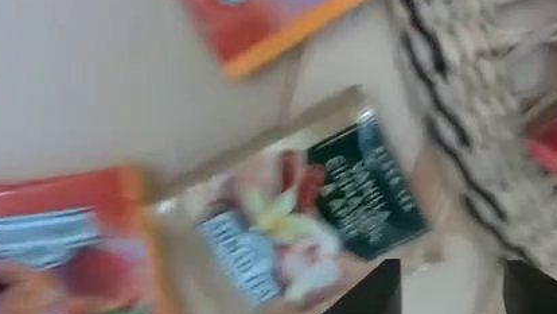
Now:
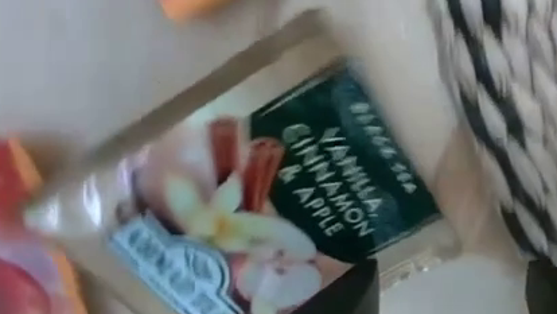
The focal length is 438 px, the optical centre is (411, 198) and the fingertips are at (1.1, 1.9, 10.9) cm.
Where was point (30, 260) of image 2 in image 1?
[130, 250]
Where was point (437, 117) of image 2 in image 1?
[411, 136]
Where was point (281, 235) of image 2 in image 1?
[318, 233]
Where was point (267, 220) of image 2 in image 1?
[309, 221]
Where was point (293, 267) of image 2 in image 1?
[323, 259]
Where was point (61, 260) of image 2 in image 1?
[152, 249]
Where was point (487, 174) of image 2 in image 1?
[449, 171]
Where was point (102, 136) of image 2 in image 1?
[196, 161]
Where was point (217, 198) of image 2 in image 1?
[277, 204]
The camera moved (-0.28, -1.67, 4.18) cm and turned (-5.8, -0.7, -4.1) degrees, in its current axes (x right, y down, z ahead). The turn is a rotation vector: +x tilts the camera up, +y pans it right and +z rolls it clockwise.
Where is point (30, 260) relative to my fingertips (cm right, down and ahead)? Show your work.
Match in image 1: (130, 250)
Lens distortion: small
Without the rotation = (130, 250) rotated by (5.8, 0.7, 4.1) degrees = (137, 185)
Shift in x = 137 − 30 = 107 px
Pixels from centre = 137 − 411 = -274 px
Depth = (focal length × move right − pixels from centre × move ahead) ÷ shift = (438 × (-0.28) − (-274) × 4.18) ÷ 107 = (-122.64 − (-1145.32)) ÷ 107 = 1022.68 ÷ 107 = 9.6 cm
Right of the camera = (x − centre x) × depth ÷ focal length = (30 − 411) × 9.6 ÷ 438 = -8.4 cm
Down from the camera = (y − centre y) × depth ÷ focal length = (260 − 198) × 9.6 ÷ 438 = 1.4 cm
From the fingertips = (right, down, depth) − fingertips = (-8.4, 1.4, 9.6) − (1.1, 1.9, 10.9) = (-9.5, -0.5, -1.3) cm
Between the fingers? no
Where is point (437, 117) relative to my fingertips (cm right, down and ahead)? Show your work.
Match in image 1: (411, 136)
Lens distortion: small
Without the rotation = (411, 136) rotated by (5.8, 0.7, 4.1) degrees = (423, 90)
Shift in y = 90 − 117 = -27 px
Pixels from centre = 90 − 198 = -108 px
Depth = (focal length × move down − pixels from centre × move ahead) ÷ shift = (438 × (-1.67) − (-108) × 4.18) ÷ (-27) = (-731.46 − (-451.44)) ÷ (-27) = -280.02 ÷ (-27) = 10.4 cm
Right of the camera = (x − centre x) × depth ÷ focal length = (437 − 411) × 10.4 ÷ 438 = 0.6 cm
Down from the camera = (y − centre y) × depth ÷ focal length = (117 − 198) × 10.4 ÷ 438 = -1.9 cm
From the fingertips = (right, down, depth) − fingertips = (0.6, -1.9, 10.4) − (1.1, 1.9, 10.9) = (-0.5, -3.8, -0.5) cm
Between the fingers? no
